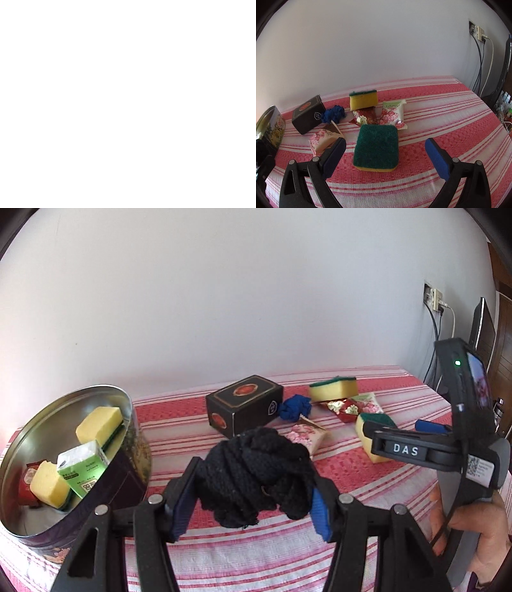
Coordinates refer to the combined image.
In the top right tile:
### nearer the camera? the desk located at [440, 115] or the plain pale wall located at [368, 48]
Tell me briefly.
Closer: the desk

### i need the depth for pixel [328, 93]
(Unit: centimeters) Tell me briefly.
Roughly 31.2 cm.

### How far from the camera would you say pixel [324, 110] is in centimeters? Tell me briefly.
Maybe 19.7 cm.

### Which has more distance from the camera: pixel [402, 61] or pixel [333, 111]? Answer in a sentence.
It would be pixel [402, 61].

### How far is the desk located at [440, 115] from the plain pale wall located at [368, 48] in centimeters? Tell me briefly.
Somewhere around 26.2 cm.

### Tell me how far into the scene pixel [447, 99] sits, measured from the camera. (Unit: centimeters) Tell me briefly.
Depth: 23.2 cm.

### I need the actual distance from pixel [327, 58] to pixel [324, 110], not the on-screen one. (Unit: centimeters) Tell me briefly.
roughly 16.6 cm

